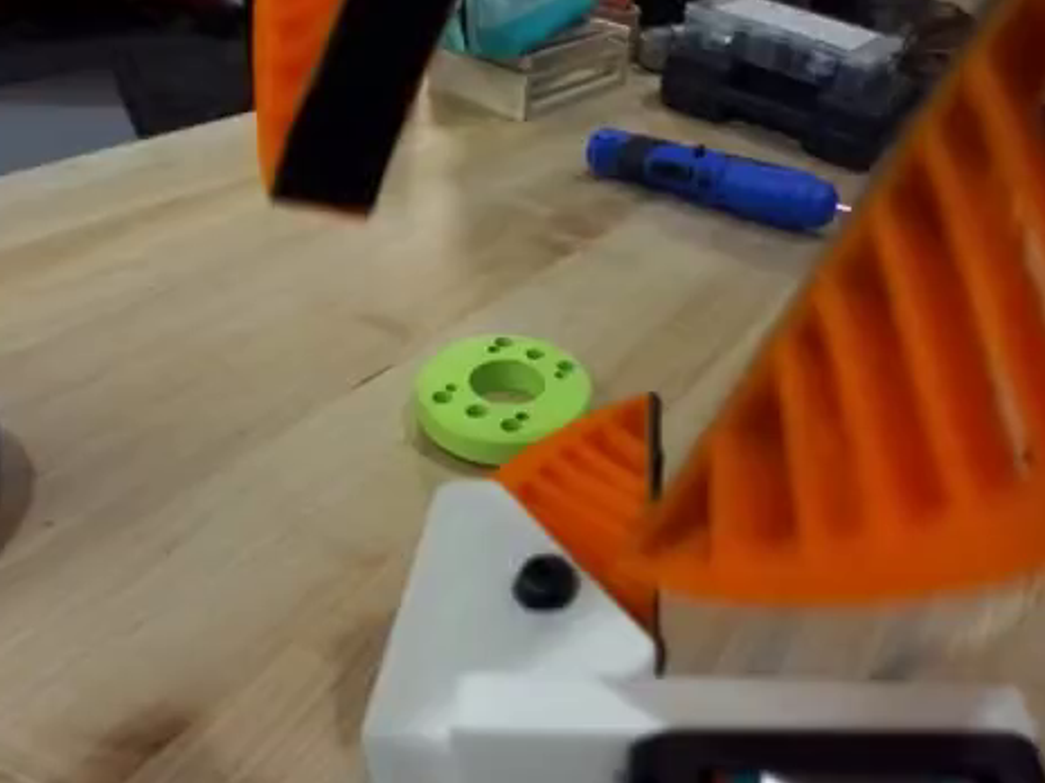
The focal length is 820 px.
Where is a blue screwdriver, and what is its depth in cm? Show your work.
Position in the image: (775, 194)
Endpoints: (709, 205), (722, 153)
Apparent size = √((722 - 709)² + (205 - 153)²) = 54 px
Physical size ≈ 4.2 cm
Depth = focal length · physical size / apparent size = 820 · 4.2 / 54 = 63.8 cm
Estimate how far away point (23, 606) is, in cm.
29.9
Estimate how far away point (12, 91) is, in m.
1.228
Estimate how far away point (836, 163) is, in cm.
80.1
